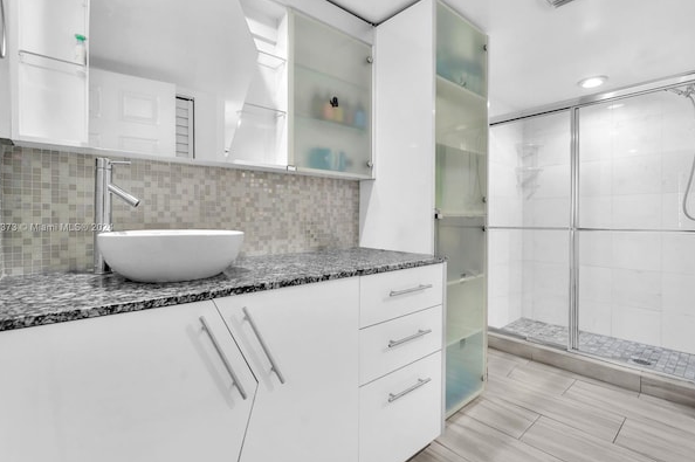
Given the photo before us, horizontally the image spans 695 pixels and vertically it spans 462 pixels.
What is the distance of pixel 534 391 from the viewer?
2.23 meters

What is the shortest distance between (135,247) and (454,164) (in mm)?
1597

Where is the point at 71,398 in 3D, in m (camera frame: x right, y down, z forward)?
(-0.59, 0.36, 0.71)

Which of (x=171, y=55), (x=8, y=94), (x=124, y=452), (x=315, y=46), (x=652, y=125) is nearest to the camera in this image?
(x=124, y=452)

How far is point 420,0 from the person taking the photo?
1.77 metres

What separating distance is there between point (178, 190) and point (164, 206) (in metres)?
0.09

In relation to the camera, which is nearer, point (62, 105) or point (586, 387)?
point (62, 105)

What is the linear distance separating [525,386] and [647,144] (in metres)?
2.04

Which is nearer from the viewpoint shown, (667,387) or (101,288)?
(101,288)

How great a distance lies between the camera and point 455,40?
1.88 metres

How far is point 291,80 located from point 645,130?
8.91 ft

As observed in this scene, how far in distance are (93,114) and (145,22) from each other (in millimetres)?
411

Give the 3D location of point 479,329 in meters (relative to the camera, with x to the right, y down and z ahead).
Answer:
(0.80, 0.60, 2.10)

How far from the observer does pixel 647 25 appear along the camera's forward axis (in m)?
1.86

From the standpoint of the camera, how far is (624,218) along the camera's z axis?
277cm

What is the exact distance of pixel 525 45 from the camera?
6.96 ft

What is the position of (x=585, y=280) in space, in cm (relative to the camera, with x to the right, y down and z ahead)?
(201, 42, 295)

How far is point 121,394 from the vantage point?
0.76 metres

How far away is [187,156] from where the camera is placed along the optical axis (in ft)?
4.54

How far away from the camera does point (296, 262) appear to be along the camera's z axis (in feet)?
4.82

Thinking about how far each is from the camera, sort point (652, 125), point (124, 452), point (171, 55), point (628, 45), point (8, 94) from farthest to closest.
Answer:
1. point (652, 125)
2. point (628, 45)
3. point (171, 55)
4. point (8, 94)
5. point (124, 452)

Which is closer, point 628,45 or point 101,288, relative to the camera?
point 101,288

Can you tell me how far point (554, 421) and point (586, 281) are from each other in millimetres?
1517
